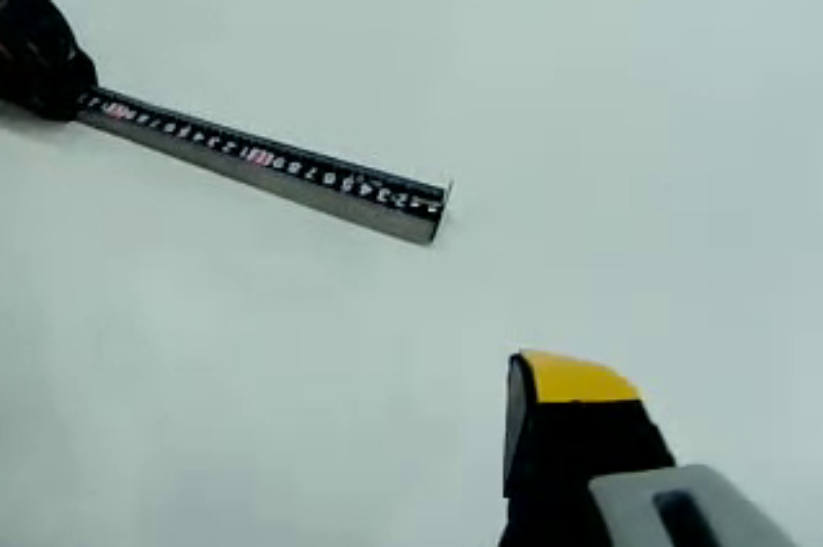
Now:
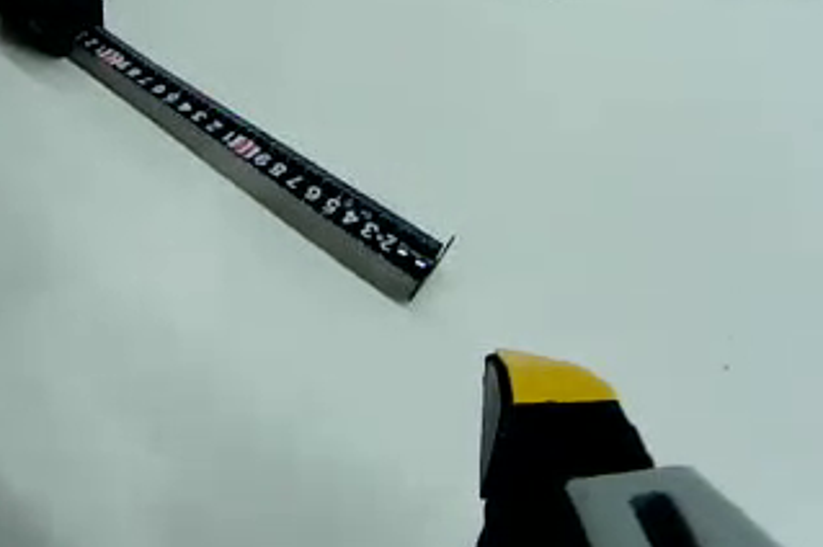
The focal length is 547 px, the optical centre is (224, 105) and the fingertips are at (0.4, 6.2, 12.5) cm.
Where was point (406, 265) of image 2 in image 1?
[421, 213]
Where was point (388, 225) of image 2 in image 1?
[397, 187]
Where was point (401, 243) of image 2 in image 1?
[412, 198]
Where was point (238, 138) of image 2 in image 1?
[253, 151]
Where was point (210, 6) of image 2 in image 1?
[185, 47]
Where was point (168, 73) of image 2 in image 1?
[174, 112]
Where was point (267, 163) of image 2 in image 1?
[283, 165]
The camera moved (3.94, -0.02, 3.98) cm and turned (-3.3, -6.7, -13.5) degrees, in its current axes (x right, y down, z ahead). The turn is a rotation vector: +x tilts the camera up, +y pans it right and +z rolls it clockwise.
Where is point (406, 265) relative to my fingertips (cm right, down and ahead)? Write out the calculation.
Same point in image 1: (421, 213)
Lens distortion: large, but it mostly cancels out here
Corrected for the turn = (421, 213) rotated by (3.3, 6.7, 13.5) degrees = (464, 237)
Parallax in x = 464 − 406 = 58 px
Pixels from centre = 464 − 224 = 240 px
Depth = (focal length × move right − pixels from centre × move ahead) / parallax = (547 × 3.94 − 240 × 3.98) / 58 = (2155.18 − 955.2) / 58 = 1199.98 / 58 = 20.7 cm
Right of the camera ≈ 7.4 cm
Down from the camera ≈ 6.5 cm
Offset = (right, down, depth) − fingertips = (7.4, 6.5, 20.7) − (0.4, 6.2, 12.5) = (7.0, 0.3, 8.2) cm
Between the fingers? no
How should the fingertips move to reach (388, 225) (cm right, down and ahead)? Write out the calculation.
Same point in image 1: (397, 187)
Lens distortion: small
Corrected for the turn = (397, 187) rotated by (3.3, 6.7, 13.5) degrees = (446, 205)
Parallax in x = 446 − 388 = 58 px
Pixels from centre = 446 − 224 = 222 px
Depth = (focal length × move right − pixels from centre × move ahead) / parallax = (547 × 3.94 − 222 × 3.98) / 58 = (2155.18 − 883.56) / 58 = 1271.62 / 58 = 21.9 cm
Right of the camera ≈ 6.9 cm
Down from the camera ≈ 5.1 cm
Offset = (right, down, depth) − fingertips = (6.9, 5.1, 21.9) − (0.4, 6.2, 12.5) = (6.5, -1.1, 9.4) cm
Between the fingers? no
